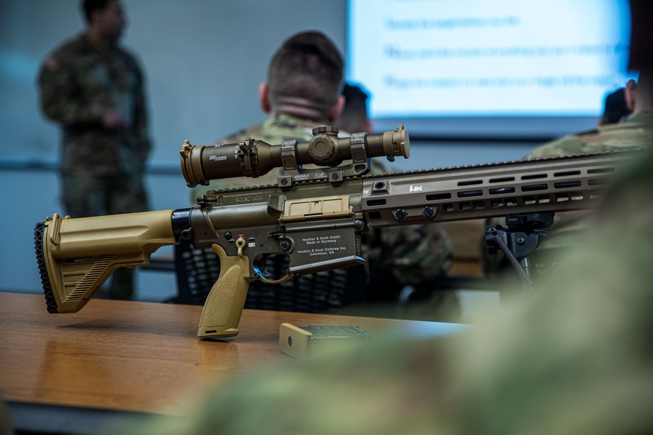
In terms of distance to the camera, between the rifle scope and the soldier at pixel (318, 106) the larger belongs to the soldier.
The rifle at pixel (304, 215) and the rifle scope at pixel (287, 153) are 9 cm apart.
The distance between the lens and the pistol grip is 144 cm.
The estimated depth of the rifle from the camera is 143 cm.
